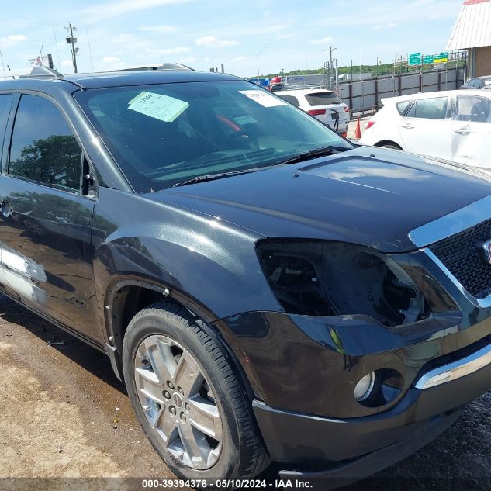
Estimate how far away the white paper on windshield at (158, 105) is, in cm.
322.1
